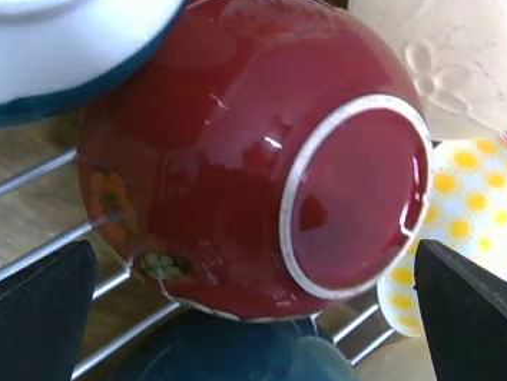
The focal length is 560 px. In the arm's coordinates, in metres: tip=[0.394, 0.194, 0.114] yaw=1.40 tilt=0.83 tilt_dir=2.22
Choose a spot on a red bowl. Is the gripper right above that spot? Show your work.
Red bowl: at (228, 162)
Going straight down, the gripper lands at: (251, 253)
Offset right in the image ≈ -0.006 m
Offset up in the image ≈ 0.026 m
Image right, in the arm's axes = (cos(yaw), sin(yaw)) = (cos(1.40), sin(1.40)) = (0.170, 0.985)
Image up, in the arm's axes = (-sin(yaw), cos(yaw)) = (-0.985, 0.170)
Move = offset right × image right + offset up × image up = -0.006 × (0.170, 0.985) + 0.026 × (-0.985, 0.170) = (-0.027, -0.001) m
Goal = tip + move = (0.394, 0.194) + (-0.027, -0.001) = (0.367, 0.193) m
Distance to move = √((-0.027)² + (-0.001)²) = 0.027 m
Lined up (within 0.02 m)? 0.027 ≥ 0.02, so no
